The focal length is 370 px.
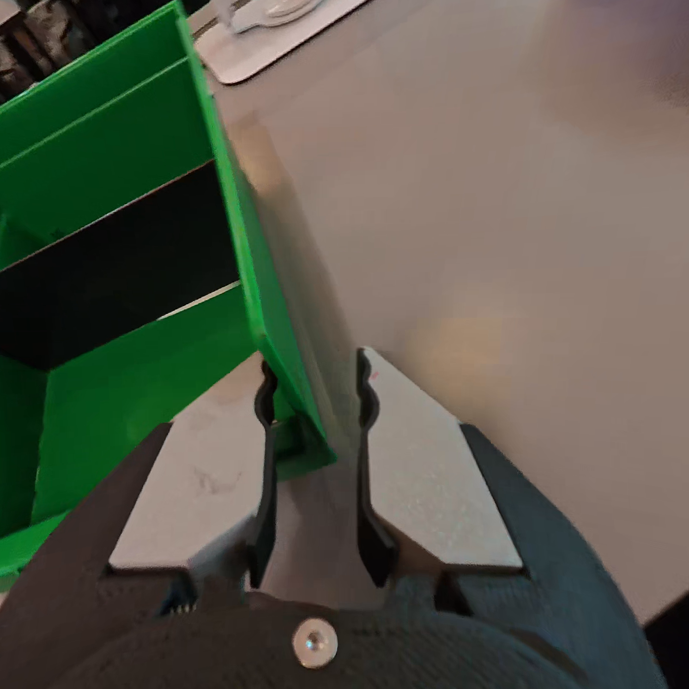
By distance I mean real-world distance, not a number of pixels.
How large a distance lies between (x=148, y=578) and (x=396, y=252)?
0.698 feet

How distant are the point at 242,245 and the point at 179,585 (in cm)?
9.9

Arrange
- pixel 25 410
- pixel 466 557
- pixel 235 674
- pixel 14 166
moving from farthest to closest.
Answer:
1. pixel 14 166
2. pixel 25 410
3. pixel 466 557
4. pixel 235 674

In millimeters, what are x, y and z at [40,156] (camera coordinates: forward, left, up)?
(265, 216, 132)

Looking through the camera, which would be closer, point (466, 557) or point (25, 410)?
point (466, 557)

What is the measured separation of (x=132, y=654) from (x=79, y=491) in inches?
8.08

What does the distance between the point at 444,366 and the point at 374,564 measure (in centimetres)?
12.9

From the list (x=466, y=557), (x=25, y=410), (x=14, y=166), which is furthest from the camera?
(x=14, y=166)

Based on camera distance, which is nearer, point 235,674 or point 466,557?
point 235,674

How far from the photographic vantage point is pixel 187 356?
0.230m

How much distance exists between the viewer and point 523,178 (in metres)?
0.239

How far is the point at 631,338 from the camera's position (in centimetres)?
17.4

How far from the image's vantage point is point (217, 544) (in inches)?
2.40

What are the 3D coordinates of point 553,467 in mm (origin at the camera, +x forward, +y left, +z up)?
(154, -85, -51)

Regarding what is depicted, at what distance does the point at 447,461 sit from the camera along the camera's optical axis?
0.082 meters

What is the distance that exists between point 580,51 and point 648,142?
102mm

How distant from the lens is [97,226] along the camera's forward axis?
0.188m

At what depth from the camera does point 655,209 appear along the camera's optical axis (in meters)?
0.205

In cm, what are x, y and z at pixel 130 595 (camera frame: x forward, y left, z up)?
(5.2, 3.4, -4.0)

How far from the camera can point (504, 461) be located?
0.083m

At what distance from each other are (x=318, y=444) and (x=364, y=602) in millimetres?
69

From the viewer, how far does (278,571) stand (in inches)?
6.18
